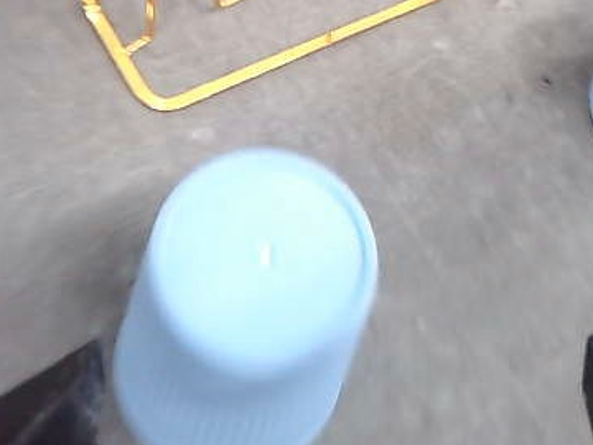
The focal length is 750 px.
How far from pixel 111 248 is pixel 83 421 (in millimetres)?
186

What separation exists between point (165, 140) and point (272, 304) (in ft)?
0.502

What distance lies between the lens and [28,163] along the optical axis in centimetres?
30.5

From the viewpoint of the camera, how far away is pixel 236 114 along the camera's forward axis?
327 mm

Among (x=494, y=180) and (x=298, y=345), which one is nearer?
(x=298, y=345)

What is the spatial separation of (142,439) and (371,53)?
0.646ft

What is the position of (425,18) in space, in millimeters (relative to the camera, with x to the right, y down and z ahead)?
(64, -101, 364)

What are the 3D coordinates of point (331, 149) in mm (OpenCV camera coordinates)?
(16, -32, 328)

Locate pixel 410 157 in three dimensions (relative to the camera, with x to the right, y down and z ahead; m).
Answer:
(0.051, -0.029, 0.332)

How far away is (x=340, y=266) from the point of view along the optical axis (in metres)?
0.188

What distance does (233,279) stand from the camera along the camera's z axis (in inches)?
7.22

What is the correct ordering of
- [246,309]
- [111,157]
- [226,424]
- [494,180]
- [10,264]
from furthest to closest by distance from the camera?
[494,180], [111,157], [10,264], [226,424], [246,309]

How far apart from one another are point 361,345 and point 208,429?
8.1 centimetres

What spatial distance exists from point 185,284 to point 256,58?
183 millimetres

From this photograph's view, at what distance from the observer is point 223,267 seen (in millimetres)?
183

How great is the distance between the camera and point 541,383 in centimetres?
30.0

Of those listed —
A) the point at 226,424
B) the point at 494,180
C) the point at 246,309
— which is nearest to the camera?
the point at 246,309

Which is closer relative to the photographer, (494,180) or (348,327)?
(348,327)

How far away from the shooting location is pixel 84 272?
292 millimetres

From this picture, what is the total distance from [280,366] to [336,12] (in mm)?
222

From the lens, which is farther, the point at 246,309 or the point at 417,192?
the point at 417,192

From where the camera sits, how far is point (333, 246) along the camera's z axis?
0.623ft

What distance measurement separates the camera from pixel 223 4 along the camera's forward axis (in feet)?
1.138
